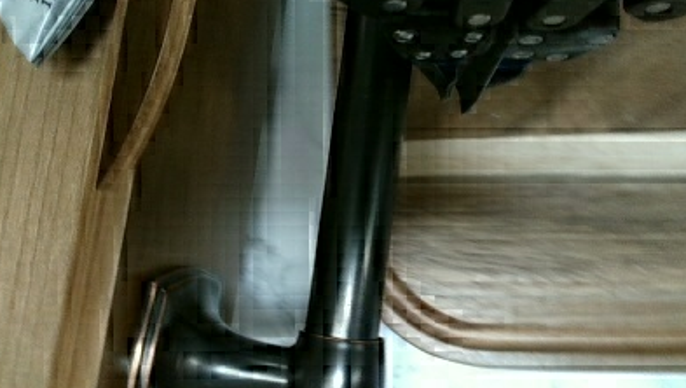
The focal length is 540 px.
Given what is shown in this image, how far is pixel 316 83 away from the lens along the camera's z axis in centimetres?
24.2

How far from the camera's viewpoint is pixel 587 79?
0.219 metres

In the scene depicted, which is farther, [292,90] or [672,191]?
[292,90]

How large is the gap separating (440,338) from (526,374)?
1.50 inches

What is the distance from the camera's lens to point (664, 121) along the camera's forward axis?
0.697 feet

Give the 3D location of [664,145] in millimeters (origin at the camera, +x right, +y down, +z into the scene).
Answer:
(127, -19, 211)

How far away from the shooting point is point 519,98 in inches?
8.72

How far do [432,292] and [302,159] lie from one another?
0.080 meters

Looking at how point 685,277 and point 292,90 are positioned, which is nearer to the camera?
point 685,277

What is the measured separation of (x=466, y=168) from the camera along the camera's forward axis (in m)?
0.221

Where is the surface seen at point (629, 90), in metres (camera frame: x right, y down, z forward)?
(0.115, -0.042, 0.216)

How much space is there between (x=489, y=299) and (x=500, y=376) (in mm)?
33

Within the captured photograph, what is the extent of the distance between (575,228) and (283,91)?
5.37 inches

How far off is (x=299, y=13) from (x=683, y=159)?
17.2 centimetres

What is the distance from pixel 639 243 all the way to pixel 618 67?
71 mm

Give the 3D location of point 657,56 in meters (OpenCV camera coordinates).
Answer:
(0.127, -0.055, 0.216)

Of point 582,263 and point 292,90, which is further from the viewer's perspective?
point 292,90

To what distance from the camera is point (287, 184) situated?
0.238 m

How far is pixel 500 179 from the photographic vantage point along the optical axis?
0.719 feet

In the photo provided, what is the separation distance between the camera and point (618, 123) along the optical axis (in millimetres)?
215

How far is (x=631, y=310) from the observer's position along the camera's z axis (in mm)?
207
